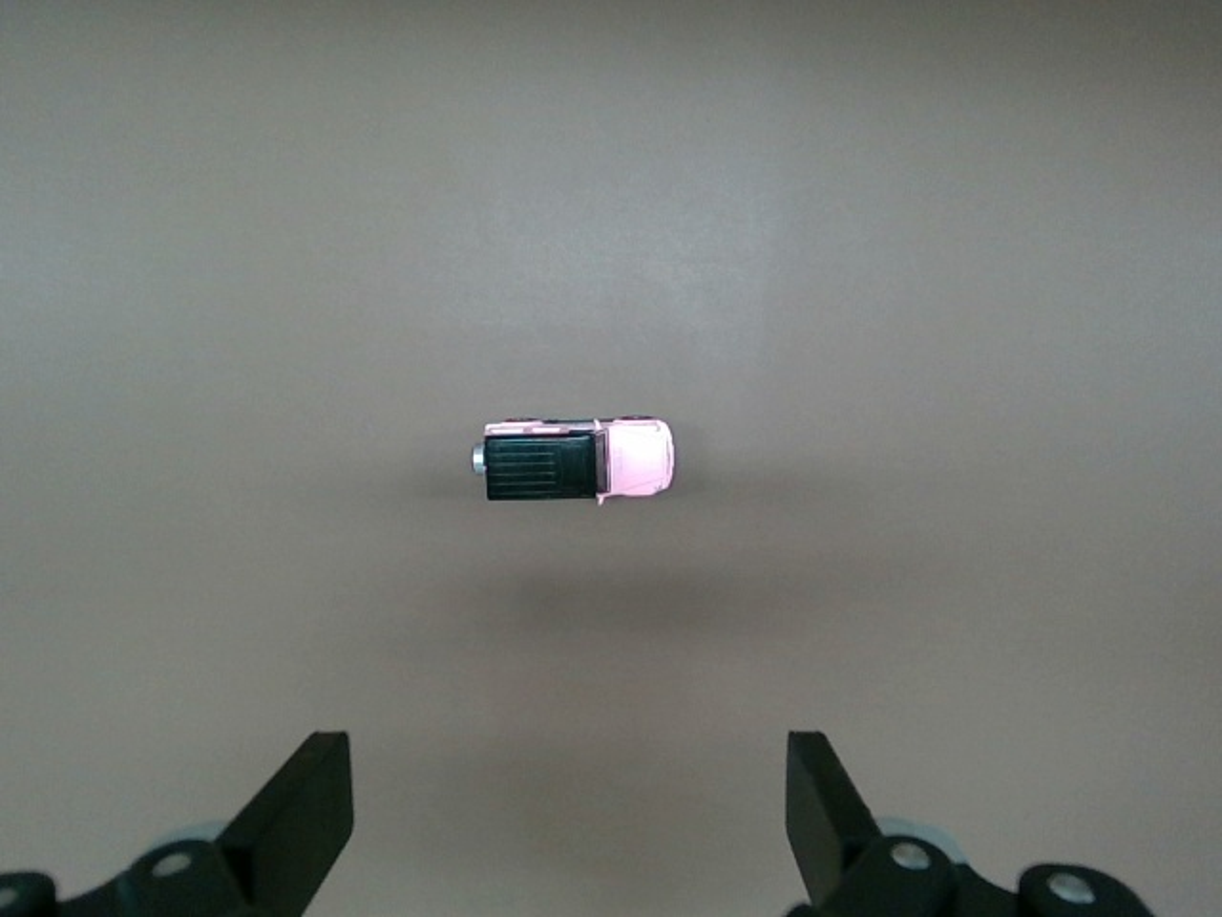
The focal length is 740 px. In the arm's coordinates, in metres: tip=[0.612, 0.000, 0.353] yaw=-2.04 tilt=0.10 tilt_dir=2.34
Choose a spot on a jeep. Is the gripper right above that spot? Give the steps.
Jeep: pixel (575, 461)
Going straight down, the gripper lands at: (618, 464)
Gap right in the picture ≈ -0.020 m
Gap up in the picture ≈ 0.020 m
Picture right, in the arm's axes = (cos(yaw), sin(yaw)) = (cos(-2.04), sin(-2.04)) = (-0.452, -0.892)
Picture up, in the arm's axes = (-sin(yaw), cos(yaw)) = (0.892, -0.452)
Move = gap right × picture right + gap up × picture up = -0.020 × (-0.452, -0.892) + 0.020 × (0.892, -0.452) = (0.027, 0.009) m
Goal = tip + move = (0.612, 0.000) + (0.027, 0.009) = (0.639, 0.009) m
Length of the move = √(0.027² + 0.009²) = 0.028 m
Lined up (within 0.02 m)? 0.028 ≥ 0.02, so no
